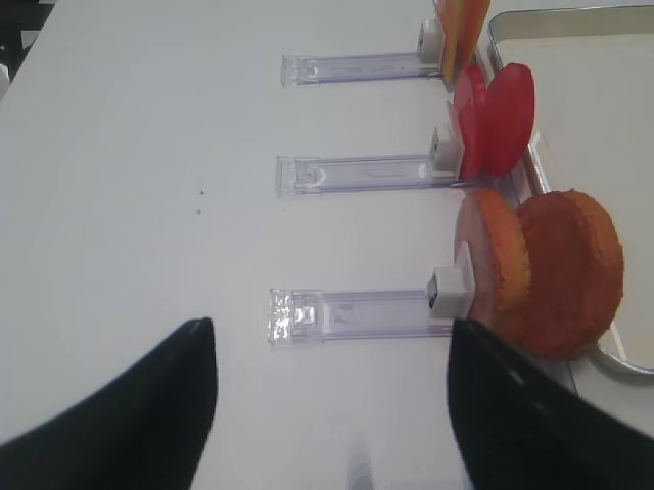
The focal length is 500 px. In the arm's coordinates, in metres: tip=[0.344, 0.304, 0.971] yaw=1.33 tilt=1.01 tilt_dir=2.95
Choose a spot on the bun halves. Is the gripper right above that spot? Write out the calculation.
Bun halves: at (558, 272)
Spot straight below the gripper: (360, 483)
Gap right in the picture ≈ 0.116 m
Gap up in the picture ≈ 0.092 m
Picture right, in the arm's axes = (cos(yaw), sin(yaw)) = (cos(1.33), sin(1.33)) = (0.238, 0.971)
Picture up, in the arm's axes = (-sin(yaw), cos(yaw)) = (-0.971, 0.238)
Move = gap right × picture right + gap up × picture up = 0.116 × (0.238, 0.971) + 0.092 × (-0.971, 0.238) = (-0.062, 0.135) m
Target = tip + move = (0.344, 0.304) + (-0.062, 0.135) = (0.282, 0.439) m
Length of the move = √((-0.062)² + 0.135²) = 0.149 m
Lined up (within 0.02 m)? 0.149 ≥ 0.02, so no
